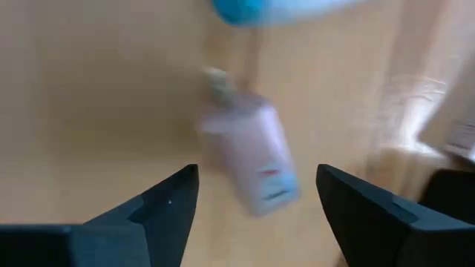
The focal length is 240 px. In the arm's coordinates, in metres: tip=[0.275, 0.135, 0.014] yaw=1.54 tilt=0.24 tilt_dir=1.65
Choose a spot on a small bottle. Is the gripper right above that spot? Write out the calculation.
Small bottle: at (249, 160)
Where the gripper would land: (260, 175)
Offset right in the picture ≈ -0.012 m
Offset up in the picture ≈ 0.019 m
Picture right, in the arm's axes = (cos(yaw), sin(yaw)) = (cos(1.54), sin(1.54)) = (0.031, 1.000)
Picture up, in the arm's axes = (-sin(yaw), cos(yaw)) = (-1.000, 0.031)
Move = offset right × picture right + offset up × picture up = -0.012 × (0.031, 1.000) + 0.019 × (-1.000, 0.031) = (-0.019, -0.011) m
Target = tip + move = (0.275, 0.135) + (-0.019, -0.011) = (0.256, 0.124) m
Distance to move = √((-0.019)² + (-0.011)²) = 0.022 m
Lined up (within 0.02 m)? 0.022 ≥ 0.02, so no
